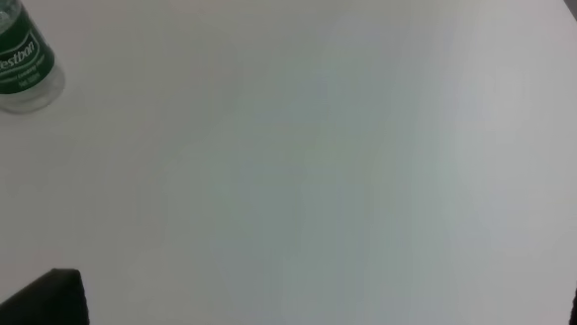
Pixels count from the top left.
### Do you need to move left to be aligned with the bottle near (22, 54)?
Yes.

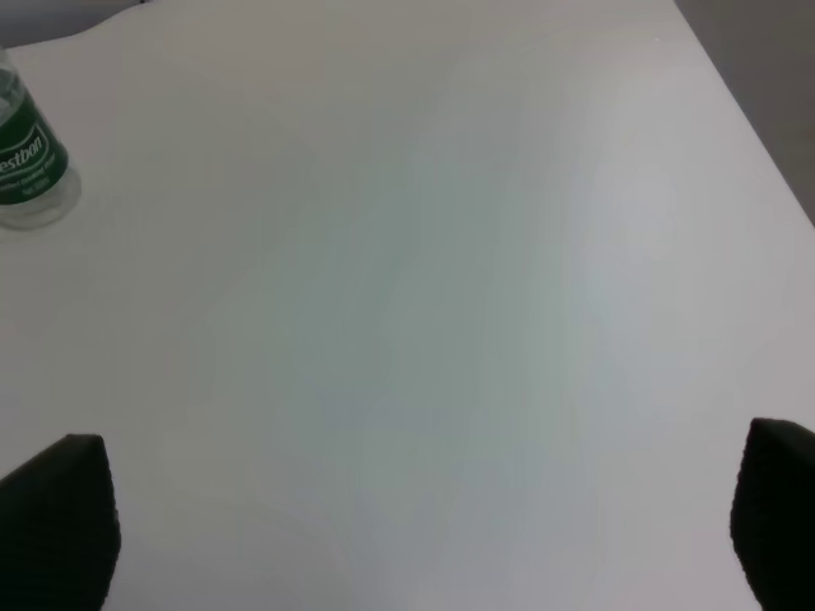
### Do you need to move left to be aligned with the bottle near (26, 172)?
Yes.

